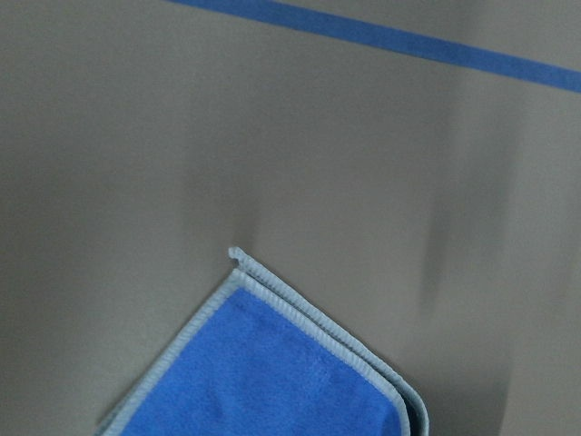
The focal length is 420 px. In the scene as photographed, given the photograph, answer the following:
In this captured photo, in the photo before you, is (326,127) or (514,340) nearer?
(326,127)

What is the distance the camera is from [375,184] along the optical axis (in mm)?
208

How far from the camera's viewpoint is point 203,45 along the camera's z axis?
0.193 m

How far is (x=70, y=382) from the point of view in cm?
20.5

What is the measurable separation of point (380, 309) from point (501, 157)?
98 millimetres

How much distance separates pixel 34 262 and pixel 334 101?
161mm

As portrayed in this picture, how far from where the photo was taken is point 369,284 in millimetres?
214

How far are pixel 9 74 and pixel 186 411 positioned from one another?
0.176m

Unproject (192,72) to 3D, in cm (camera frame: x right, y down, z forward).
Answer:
(-4.6, -6.7, 19.4)

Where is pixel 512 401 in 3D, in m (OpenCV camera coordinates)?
(0.120, 0.101, 0.228)

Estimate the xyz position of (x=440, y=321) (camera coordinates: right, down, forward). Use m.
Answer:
(0.078, 0.055, 0.219)

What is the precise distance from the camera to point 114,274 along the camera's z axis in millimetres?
201

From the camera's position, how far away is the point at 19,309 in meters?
0.199

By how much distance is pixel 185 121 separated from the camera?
196 millimetres

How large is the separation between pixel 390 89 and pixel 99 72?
0.446ft

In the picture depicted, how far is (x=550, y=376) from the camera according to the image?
0.750ft

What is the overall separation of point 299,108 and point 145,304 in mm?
120

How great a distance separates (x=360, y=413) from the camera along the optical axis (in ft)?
0.704

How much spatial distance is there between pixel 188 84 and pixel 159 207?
59 millimetres

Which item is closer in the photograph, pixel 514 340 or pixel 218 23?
pixel 218 23
